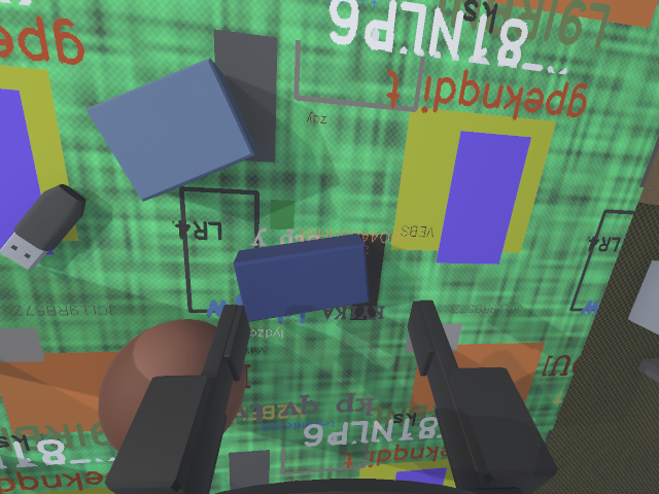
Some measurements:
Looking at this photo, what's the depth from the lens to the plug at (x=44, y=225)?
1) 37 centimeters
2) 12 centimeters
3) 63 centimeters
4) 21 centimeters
2
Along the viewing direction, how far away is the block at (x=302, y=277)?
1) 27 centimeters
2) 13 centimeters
2
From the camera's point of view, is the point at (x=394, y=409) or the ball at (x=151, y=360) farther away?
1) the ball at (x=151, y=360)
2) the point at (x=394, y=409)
2
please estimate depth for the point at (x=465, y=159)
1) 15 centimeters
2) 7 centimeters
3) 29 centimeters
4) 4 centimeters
1
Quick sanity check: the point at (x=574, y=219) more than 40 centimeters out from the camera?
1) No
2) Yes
1
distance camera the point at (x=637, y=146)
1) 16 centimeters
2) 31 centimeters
1
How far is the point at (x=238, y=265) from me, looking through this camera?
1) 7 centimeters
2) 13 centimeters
2
